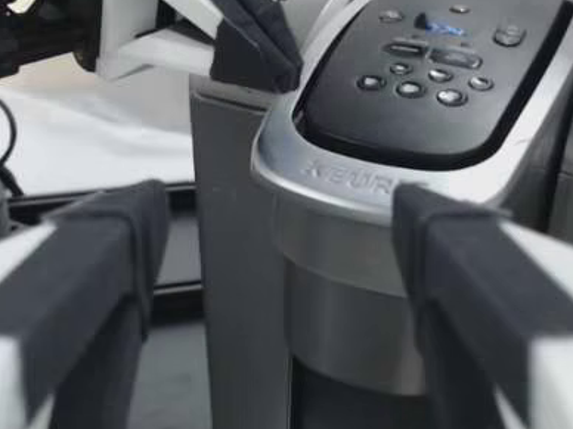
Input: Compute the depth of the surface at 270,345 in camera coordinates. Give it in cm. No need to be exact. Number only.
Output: 48
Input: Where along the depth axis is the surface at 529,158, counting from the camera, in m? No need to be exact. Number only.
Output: 0.34
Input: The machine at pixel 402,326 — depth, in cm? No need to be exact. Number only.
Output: 36
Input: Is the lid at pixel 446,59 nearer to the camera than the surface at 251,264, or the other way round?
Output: lid at pixel 446,59
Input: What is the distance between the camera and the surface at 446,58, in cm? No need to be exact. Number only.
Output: 37
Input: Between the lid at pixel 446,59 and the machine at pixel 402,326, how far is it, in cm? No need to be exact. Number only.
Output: 11
